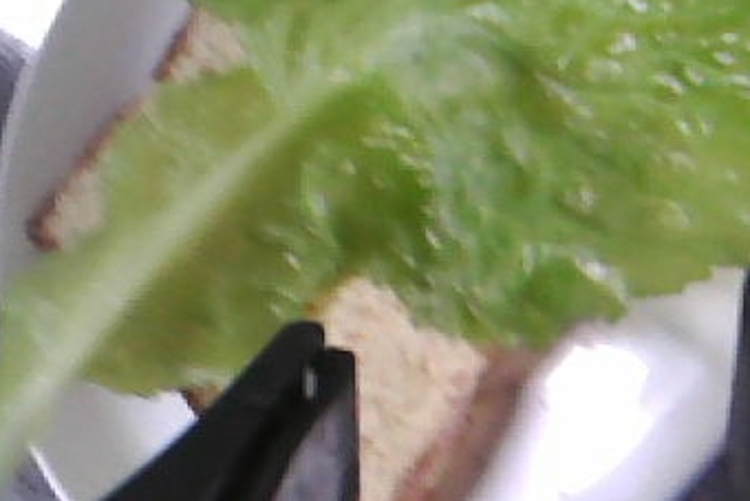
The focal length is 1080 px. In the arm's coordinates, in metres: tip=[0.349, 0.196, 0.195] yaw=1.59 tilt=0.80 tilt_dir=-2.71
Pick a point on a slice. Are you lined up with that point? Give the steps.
Slice: at (415, 411)
Spot straight below the gripper: (697, 427)
Gap right in the image ≈ -0.048 m
Gap up in the image ≈ 0.004 m
Image right, in the arm's axes = (cos(yaw), sin(yaw)) = (cos(1.59), sin(1.59)) = (-0.019, 1.000)
Image up, in the arm's axes = (-sin(yaw), cos(yaw)) = (-1.000, -0.019)
Move = gap right · image right + gap up · image up = -0.048 · (-0.019, 1.000) + 0.004 · (-1.000, -0.019) = (-0.003, -0.048) m
Goal = tip + move = (0.349, 0.196) + (-0.003, -0.048) = (0.346, 0.148) m
Length of the move = √((-0.003)² + (-0.048)²) = 0.048 m
Lined up (within 0.02 m)? 0.048 ≥ 0.02, so no
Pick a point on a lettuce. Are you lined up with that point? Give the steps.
Lettuce: at (523, 56)
Spot straight below the gripper: (697, 427)
Gap right in the image ≈ -0.016 m
Gap up in the image ≈ 0.055 m
Image right, in the arm's axes = (cos(yaw), sin(yaw)) = (cos(1.59), sin(1.59)) = (-0.019, 1.000)
Image up, in the arm's axes = (-sin(yaw), cos(yaw)) = (-1.000, -0.019)
Move = gap right · image right + gap up · image up = -0.016 · (-0.019, 1.000) + 0.055 · (-1.000, -0.019) = (-0.055, -0.017) m
Goal = tip + move = (0.349, 0.196) + (-0.055, -0.017) = (0.294, 0.179) m
Length of the move = √((-0.055)² + (-0.017)²) = 0.058 m
Lined up (within 0.02 m)? 0.058 ≥ 0.02, so no
